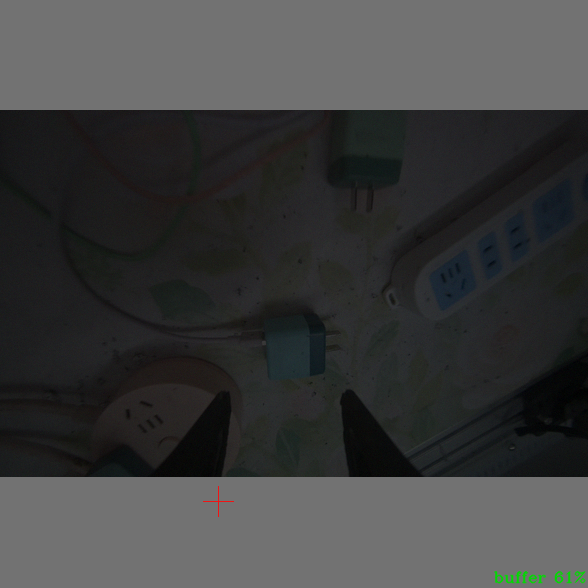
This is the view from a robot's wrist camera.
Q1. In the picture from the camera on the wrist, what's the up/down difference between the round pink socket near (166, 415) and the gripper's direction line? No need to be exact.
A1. 5cm down

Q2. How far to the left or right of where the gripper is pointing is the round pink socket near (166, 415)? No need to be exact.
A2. 8cm left

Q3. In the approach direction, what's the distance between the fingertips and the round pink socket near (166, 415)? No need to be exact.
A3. 3cm

